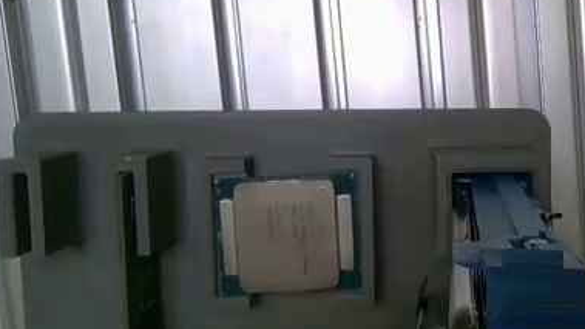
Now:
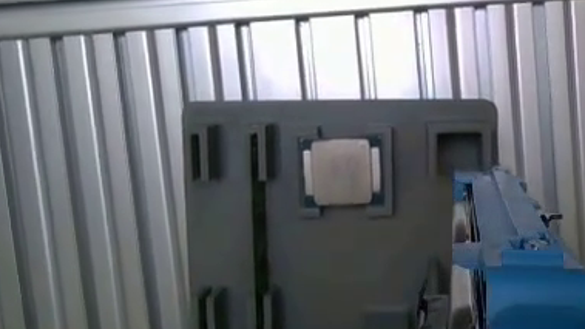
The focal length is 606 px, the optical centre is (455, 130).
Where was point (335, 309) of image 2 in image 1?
out of view
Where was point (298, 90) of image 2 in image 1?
[218, 94]
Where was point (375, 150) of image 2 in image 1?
[345, 199]
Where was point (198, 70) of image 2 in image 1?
[44, 59]
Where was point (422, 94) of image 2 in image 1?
[424, 102]
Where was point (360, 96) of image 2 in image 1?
[321, 104]
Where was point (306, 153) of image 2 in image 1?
[224, 204]
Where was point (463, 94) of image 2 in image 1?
[494, 102]
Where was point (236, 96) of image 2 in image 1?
[112, 104]
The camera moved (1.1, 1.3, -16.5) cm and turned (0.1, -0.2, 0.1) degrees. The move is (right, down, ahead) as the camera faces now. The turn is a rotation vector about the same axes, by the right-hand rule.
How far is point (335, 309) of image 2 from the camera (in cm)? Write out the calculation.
Match in image 1: out of view, so can't triangulate
Estimated depth ~ 40.9 cm
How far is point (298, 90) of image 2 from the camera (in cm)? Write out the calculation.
Match in image 1: (218, 94)
Lens distortion: small
Corrected for the turn = (218, 94) rotated by (-0.1, 0.2, -0.1) degrees = (220, 96)
Disparity in x = 220 - 298 = -78 px
Pixels from centre = 220 - 455 = -235 px
Depth = (focal length * move right - pixels from centre * move ahead) / disparity = (606 * 1.1 - (-235) * (-16.5)) / (-78) = (666.6 - 3877.5) / (-78) = -3210.9 / (-78) = 41.2 cm
